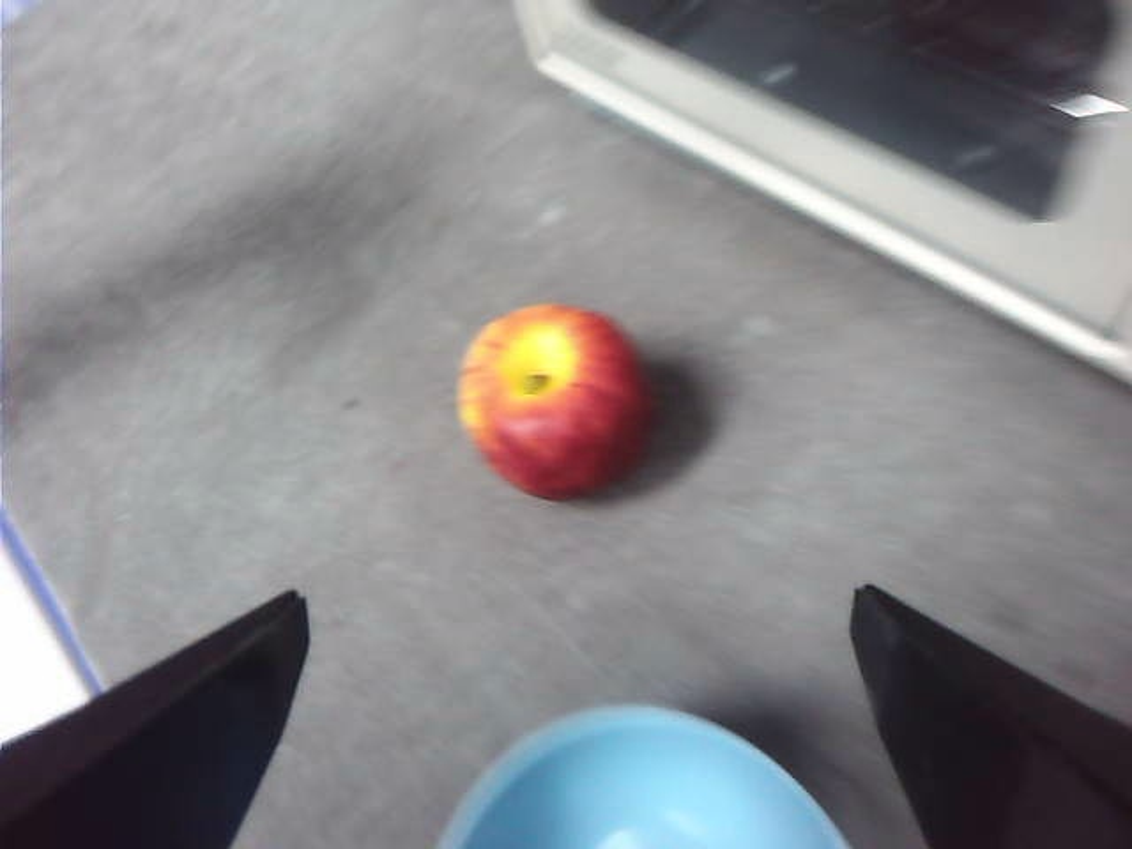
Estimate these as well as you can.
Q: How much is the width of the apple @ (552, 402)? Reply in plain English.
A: To fit around the apple @ (552, 402), the fingers should spread 6.8 centimeters.
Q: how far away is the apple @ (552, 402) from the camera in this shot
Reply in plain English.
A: From where the picture was taken, the apple @ (552, 402) is about 27.8 centimeters away.
